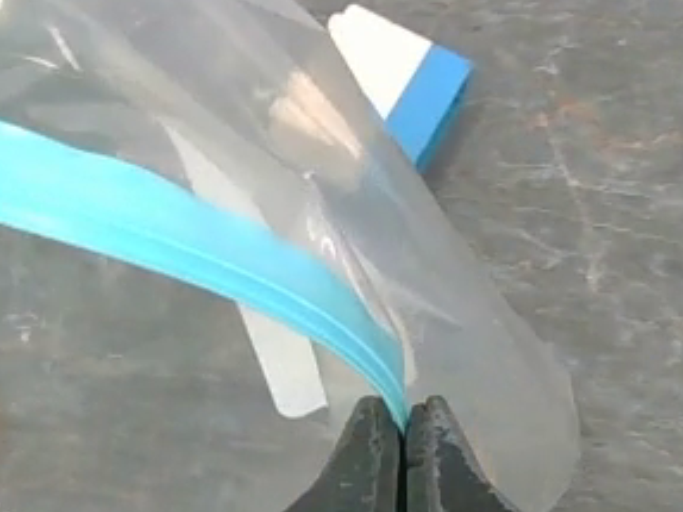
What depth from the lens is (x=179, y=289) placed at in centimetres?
41.3

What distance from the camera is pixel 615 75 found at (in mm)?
465

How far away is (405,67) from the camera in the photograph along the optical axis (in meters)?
0.42

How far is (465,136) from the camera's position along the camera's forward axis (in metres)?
0.45

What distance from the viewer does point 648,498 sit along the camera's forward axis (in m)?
0.39

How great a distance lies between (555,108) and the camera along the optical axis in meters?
0.46

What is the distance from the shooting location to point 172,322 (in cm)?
40.7

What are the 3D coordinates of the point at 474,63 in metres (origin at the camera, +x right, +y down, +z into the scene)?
(0.061, -0.086, 0.463)

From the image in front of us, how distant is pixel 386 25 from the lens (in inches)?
16.94

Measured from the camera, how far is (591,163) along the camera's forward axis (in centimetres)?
44.5
